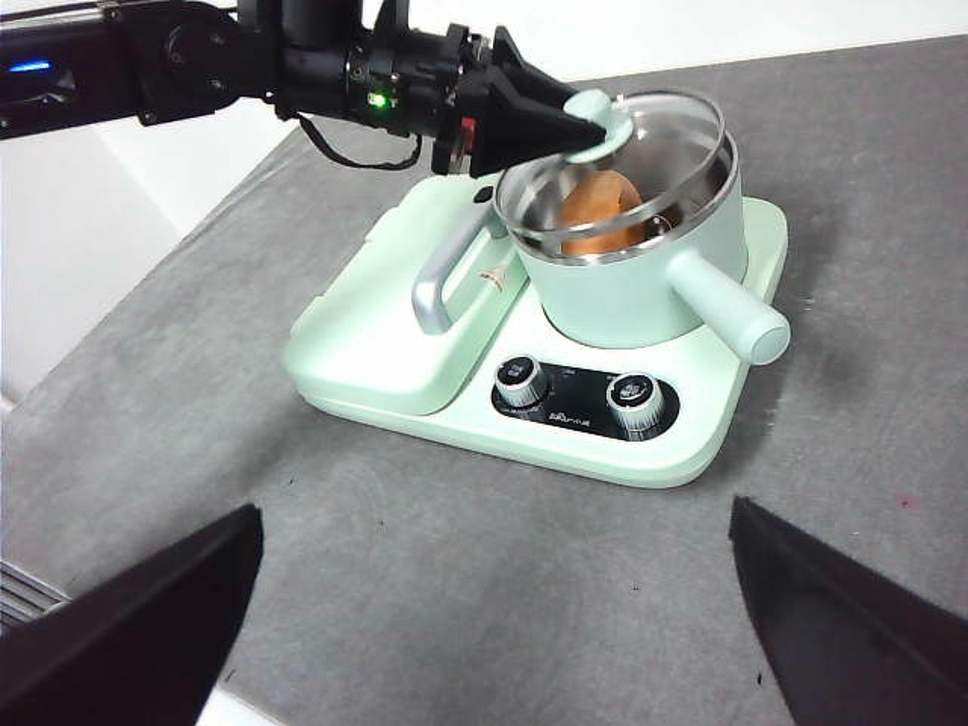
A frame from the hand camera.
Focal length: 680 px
Question: The potato at x=599, y=210 sideways from the fingers: how far? I need it in millimeters. Return JSON. Positive means right.
Answer: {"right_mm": 68}

Question: Along the direction of approach, how far does the potato at x=599, y=210 lie ahead of the tips? I need it in millimeters. Return JSON.
Answer: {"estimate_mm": 349}

Question: In the picture from the camera on the wrist, what's the up/down difference between the potato at x=599, y=210 and the gripper's direction line? I need it in millimeters. Return JSON. Use signs: + is up.
Answer: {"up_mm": 2}

